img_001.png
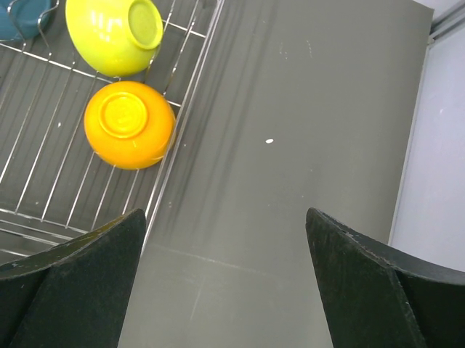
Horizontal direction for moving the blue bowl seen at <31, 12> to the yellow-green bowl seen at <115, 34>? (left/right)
right
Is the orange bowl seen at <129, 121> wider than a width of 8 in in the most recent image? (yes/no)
no
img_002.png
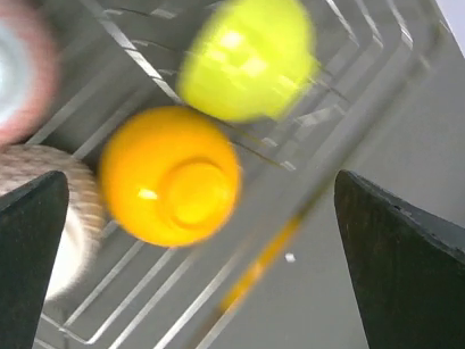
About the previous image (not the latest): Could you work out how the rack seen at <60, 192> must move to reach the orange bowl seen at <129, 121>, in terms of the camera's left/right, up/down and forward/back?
right 4.4 in / up 3.2 in / back 2.2 in
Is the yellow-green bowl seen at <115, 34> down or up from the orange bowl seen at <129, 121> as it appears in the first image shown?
up
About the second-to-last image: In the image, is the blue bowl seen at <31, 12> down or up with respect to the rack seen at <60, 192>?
up
